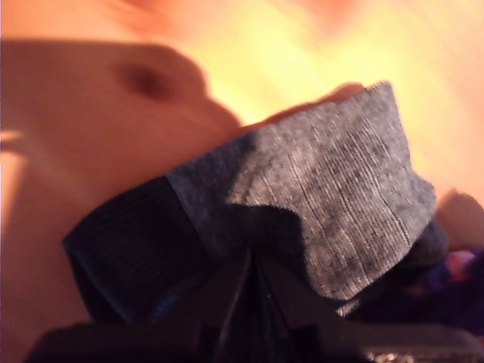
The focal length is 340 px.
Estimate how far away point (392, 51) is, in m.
0.14
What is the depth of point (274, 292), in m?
0.09
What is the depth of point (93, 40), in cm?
11.5
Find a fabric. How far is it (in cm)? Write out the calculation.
Pixel: (318, 188)
Edges: (89, 308), (416, 174)
Span in pixels = √((416 − 89)² + (308 − 174)²) = 353 px
Physical span ≈ 12.4 cm
Depth = focal length × physical span ÷ span in pixels = 340 × 12.4 ÷ 353 = 11.9 cm
